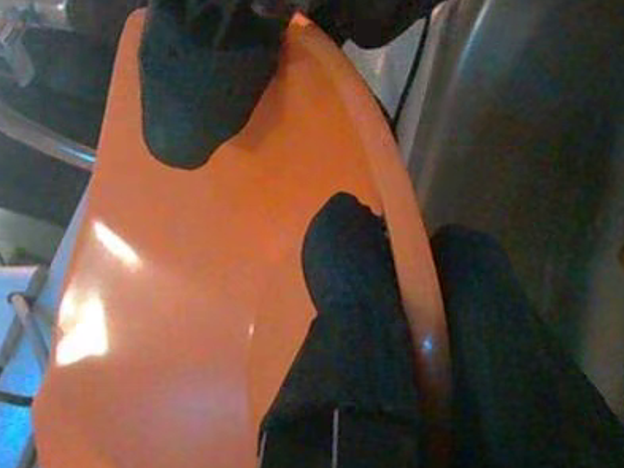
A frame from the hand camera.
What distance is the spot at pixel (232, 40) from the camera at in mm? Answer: 131 millimetres.
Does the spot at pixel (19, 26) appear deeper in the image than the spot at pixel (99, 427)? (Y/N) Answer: Y.
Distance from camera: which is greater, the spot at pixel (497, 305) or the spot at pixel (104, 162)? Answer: The spot at pixel (104, 162).
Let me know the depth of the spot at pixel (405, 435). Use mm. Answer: 61 millimetres.
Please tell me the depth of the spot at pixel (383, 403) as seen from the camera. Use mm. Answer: 62 millimetres.
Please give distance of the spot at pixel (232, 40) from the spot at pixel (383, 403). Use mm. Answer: 92 millimetres.
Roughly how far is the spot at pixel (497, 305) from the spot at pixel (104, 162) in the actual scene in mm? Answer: 174 millimetres.
